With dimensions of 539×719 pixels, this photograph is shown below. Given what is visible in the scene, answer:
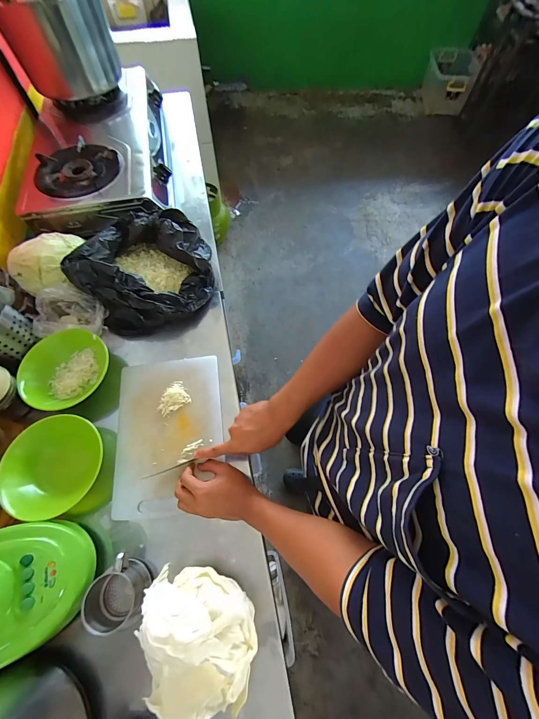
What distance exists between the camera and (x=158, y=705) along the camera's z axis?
358 millimetres

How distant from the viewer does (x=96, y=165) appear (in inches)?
30.33

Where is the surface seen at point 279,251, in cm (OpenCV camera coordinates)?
(6.2, -67.0, 180.3)

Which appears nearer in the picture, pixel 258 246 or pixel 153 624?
pixel 153 624

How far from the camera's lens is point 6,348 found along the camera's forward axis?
563 mm

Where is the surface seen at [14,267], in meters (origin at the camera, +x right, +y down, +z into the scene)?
(-0.546, -0.198, 0.624)

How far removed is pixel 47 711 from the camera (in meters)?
0.392

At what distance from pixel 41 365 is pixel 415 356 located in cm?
66.2

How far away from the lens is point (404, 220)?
190.5 centimetres

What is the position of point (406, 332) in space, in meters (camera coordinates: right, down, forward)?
(0.139, -0.027, 0.294)

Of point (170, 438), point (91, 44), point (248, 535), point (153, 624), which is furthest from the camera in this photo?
point (91, 44)

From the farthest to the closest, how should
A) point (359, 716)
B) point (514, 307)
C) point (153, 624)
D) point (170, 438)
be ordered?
point (359, 716) → point (170, 438) → point (153, 624) → point (514, 307)

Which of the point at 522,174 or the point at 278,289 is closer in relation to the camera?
the point at 522,174

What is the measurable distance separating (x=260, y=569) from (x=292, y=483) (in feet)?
2.478

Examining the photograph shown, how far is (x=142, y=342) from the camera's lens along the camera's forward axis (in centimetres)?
66.8

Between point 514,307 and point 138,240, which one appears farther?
point 138,240

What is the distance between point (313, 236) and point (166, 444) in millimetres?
1648

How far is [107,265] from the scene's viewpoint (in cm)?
62.2

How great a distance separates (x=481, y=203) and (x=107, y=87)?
1.127m

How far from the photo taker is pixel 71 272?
23.63 inches

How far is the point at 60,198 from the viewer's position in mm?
721

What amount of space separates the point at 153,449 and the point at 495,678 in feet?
1.740

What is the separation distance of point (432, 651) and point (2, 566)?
55.5cm
